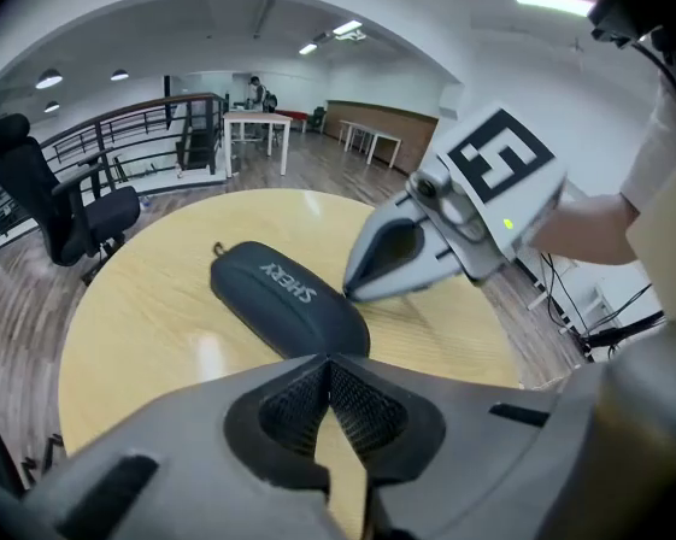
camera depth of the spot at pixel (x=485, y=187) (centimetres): 9
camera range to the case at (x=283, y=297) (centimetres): 13
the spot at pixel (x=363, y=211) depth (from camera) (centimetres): 38
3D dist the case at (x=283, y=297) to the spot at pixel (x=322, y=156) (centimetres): 412
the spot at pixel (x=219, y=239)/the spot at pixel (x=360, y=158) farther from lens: spot at pixel (x=360, y=158)
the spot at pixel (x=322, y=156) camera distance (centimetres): 344
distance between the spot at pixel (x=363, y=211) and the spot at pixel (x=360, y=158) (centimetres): 452
